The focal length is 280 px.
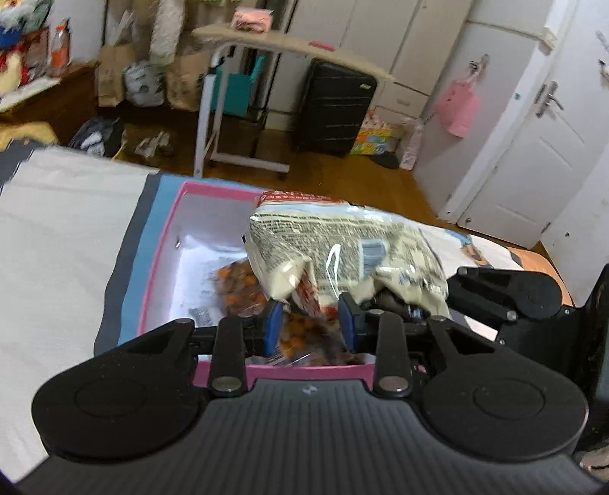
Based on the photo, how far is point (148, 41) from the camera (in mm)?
1029

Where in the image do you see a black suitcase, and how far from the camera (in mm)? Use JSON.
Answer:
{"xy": [335, 107], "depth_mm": 1325}

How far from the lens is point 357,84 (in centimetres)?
124.1

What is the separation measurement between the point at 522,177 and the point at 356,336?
1.632 metres

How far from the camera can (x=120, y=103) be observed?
1146 millimetres

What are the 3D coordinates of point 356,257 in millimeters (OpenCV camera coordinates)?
(26, 12, 151)

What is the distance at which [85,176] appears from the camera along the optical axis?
37.8 centimetres

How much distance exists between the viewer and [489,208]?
136.6 centimetres

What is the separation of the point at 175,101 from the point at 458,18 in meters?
1.659

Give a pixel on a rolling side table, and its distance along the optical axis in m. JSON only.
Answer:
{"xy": [293, 43], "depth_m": 0.671}

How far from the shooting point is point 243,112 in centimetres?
130.0

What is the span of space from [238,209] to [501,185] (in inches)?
58.06

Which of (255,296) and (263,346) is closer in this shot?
(263,346)

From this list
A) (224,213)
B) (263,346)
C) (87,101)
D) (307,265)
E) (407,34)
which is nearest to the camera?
(263,346)

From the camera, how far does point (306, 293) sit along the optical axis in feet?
0.447

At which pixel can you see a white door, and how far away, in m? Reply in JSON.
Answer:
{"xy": [533, 160], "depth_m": 1.118}

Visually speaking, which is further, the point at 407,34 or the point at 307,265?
the point at 407,34

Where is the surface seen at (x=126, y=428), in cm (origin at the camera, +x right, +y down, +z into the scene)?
(-3.8, 4.0, 4.0)

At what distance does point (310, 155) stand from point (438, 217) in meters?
0.785

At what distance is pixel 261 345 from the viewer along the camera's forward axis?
0.098m

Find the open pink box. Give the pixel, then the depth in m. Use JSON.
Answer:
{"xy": [156, 266], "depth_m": 0.214}
